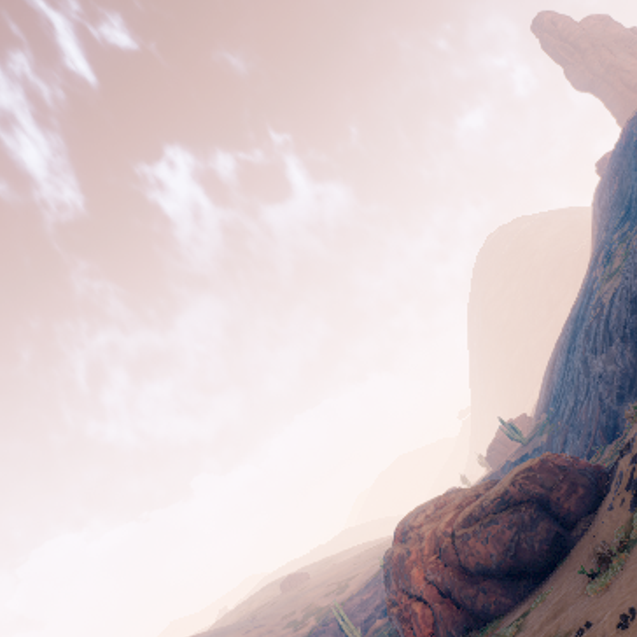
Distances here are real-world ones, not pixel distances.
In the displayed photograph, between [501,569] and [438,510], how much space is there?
4715 mm

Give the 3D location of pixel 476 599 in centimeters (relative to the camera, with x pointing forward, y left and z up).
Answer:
(1956, -583, -1022)

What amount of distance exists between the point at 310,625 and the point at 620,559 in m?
61.2

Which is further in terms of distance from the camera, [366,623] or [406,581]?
[366,623]

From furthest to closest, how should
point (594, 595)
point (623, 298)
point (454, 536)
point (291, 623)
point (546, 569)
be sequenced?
point (291, 623)
point (623, 298)
point (454, 536)
point (546, 569)
point (594, 595)

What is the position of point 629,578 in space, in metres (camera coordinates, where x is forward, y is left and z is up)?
(12.12, -7.23, -6.04)

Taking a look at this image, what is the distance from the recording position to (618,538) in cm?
1424

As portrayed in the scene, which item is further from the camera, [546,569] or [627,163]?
[627,163]

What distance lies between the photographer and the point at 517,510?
19.3 meters

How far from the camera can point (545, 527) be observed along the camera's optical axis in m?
18.5

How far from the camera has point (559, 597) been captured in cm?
1525

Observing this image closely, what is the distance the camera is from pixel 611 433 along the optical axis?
37.4 m

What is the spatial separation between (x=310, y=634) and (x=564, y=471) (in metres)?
49.8

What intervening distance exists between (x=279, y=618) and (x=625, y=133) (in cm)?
7625

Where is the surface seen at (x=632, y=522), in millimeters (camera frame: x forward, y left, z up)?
(14871, -8949, -5799)

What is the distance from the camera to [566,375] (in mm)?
54544

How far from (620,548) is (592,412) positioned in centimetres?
3028

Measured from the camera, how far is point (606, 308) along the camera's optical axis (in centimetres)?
4178

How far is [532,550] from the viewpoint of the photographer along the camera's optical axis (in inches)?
732

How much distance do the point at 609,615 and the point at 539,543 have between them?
25.5 ft

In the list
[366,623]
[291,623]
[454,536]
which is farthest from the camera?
[291,623]

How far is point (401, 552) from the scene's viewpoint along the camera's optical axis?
23268mm
